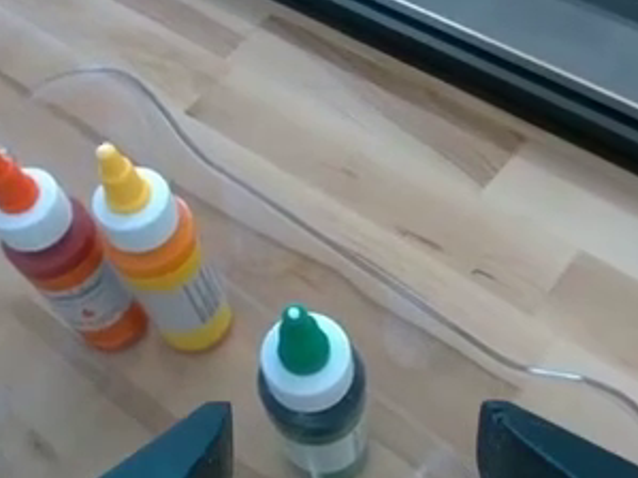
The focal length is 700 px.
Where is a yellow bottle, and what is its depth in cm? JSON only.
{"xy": [144, 216], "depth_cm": 23.6}
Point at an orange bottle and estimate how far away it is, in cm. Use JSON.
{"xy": [39, 220], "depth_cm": 24.2}
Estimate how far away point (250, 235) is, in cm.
34.6
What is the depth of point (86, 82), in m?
0.41
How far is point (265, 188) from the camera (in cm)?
35.8
